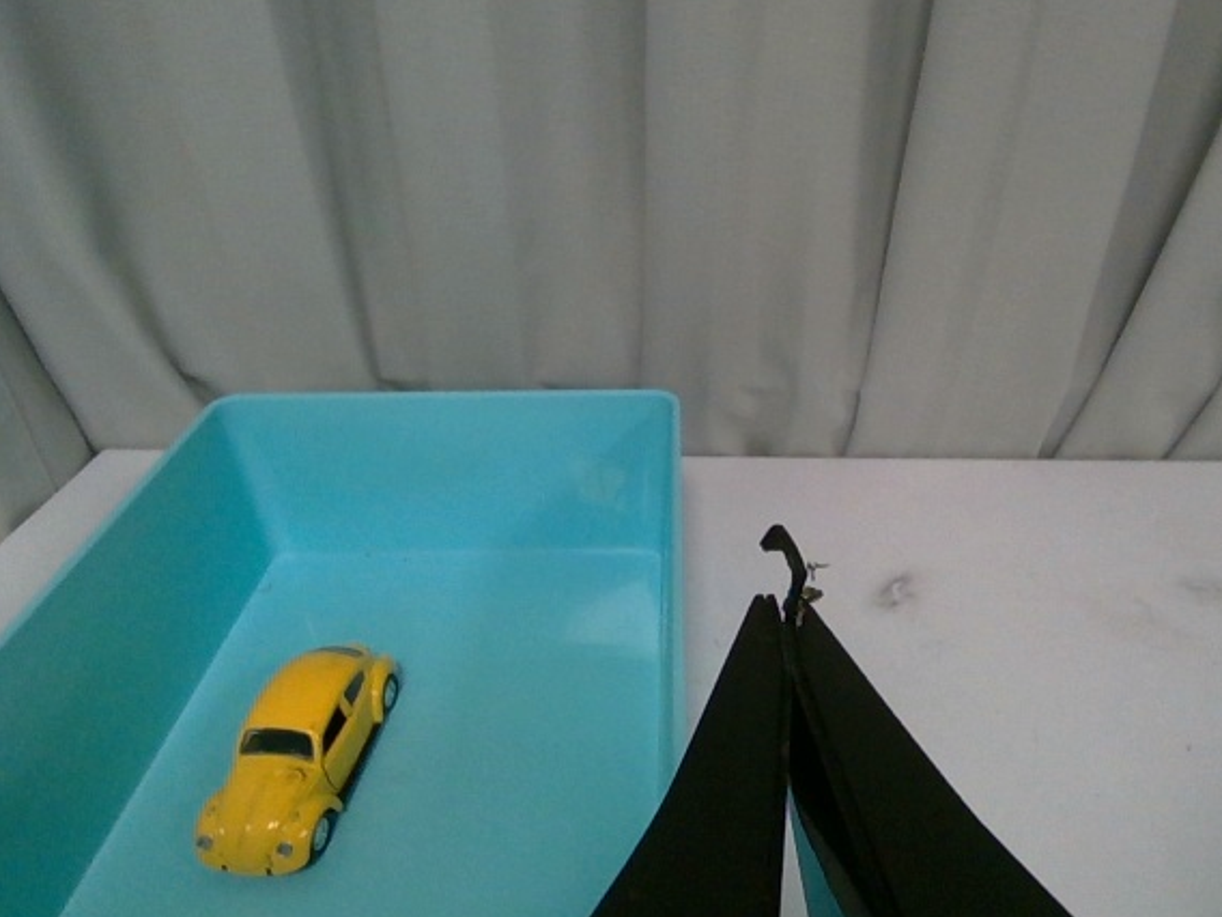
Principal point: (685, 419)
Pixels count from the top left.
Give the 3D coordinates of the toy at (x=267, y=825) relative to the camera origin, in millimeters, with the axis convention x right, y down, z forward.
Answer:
[-155, 151, 316]
